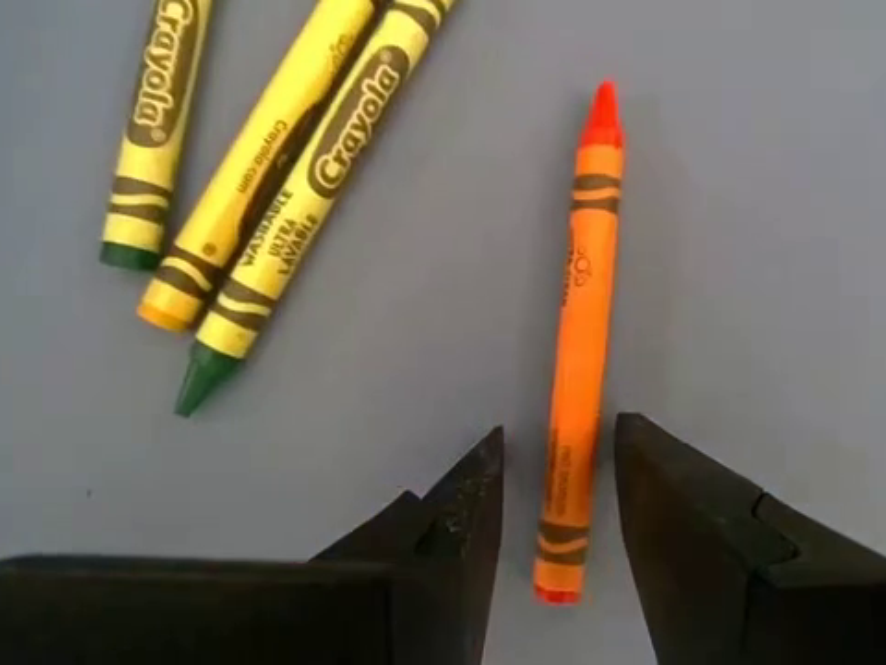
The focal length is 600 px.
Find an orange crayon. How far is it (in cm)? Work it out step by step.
Position in the image: (589, 270)
Endpoints: (556, 603), (609, 81)
Span in the image = sqrt((609 - 556)**2 + (603 - 81)**2) = 525 px
Real span ~ 9.1 cm
Depth = focal length * real span / span in the image = 600 * 9.1 / 525 = 10.4 cm
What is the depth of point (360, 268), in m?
0.109
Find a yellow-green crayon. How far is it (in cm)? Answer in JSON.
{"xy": [290, 224], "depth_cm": 10.1}
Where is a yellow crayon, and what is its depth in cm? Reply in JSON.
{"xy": [290, 104], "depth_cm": 10.2}
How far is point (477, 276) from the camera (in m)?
0.110
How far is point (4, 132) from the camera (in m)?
0.106
